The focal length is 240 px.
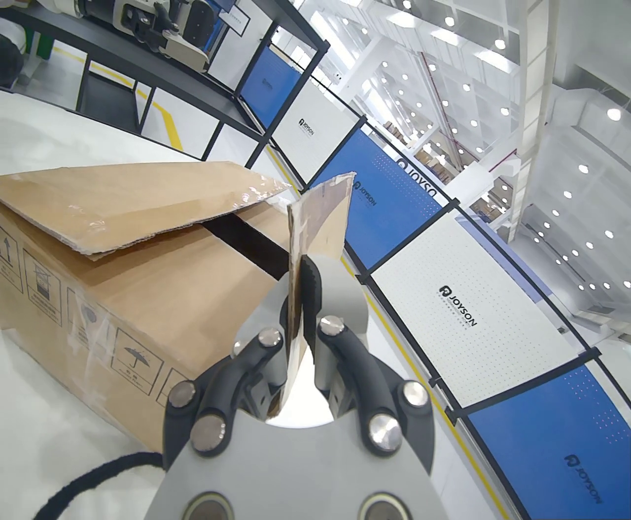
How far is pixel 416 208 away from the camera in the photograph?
7.594 feet

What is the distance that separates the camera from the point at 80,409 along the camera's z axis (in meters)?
0.222

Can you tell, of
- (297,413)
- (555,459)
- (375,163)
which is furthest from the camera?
(375,163)

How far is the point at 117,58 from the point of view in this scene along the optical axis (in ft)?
1.680

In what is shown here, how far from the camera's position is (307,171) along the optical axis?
10.081 feet

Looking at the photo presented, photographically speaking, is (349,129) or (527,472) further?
(349,129)

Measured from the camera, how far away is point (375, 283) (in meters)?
2.565

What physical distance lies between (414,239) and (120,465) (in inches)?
97.77

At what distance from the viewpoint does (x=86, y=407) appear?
22.5cm

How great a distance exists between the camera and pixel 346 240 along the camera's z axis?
2.821 m

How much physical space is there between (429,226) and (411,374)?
1.328 m

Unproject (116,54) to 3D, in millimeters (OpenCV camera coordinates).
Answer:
(-442, -496, 505)

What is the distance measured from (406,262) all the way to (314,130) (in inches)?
78.94

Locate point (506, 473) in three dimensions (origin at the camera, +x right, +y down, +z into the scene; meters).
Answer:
(1.556, 1.608, 1.697)

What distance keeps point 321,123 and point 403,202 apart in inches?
57.86

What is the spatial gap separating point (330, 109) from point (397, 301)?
2385mm

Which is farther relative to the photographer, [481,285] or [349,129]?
[349,129]

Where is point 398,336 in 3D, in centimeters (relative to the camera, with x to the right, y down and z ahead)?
(87.2, 68.9, 225.8)

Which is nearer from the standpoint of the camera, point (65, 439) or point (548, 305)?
point (65, 439)

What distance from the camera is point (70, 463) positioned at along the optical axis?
0.194 meters

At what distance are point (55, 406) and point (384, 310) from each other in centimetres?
247.5

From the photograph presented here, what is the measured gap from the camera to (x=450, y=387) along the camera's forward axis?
2021 millimetres

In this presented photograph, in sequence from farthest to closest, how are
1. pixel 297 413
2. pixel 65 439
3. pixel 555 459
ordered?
pixel 555 459, pixel 297 413, pixel 65 439
